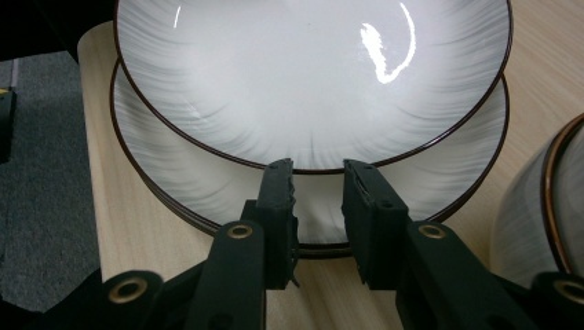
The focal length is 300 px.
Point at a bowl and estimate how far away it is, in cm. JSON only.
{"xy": [537, 224], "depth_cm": 7.8}
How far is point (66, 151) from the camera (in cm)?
90.5
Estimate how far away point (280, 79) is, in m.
0.17
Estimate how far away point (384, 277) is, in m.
0.07
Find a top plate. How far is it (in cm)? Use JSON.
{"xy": [318, 83], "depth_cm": 16.4}
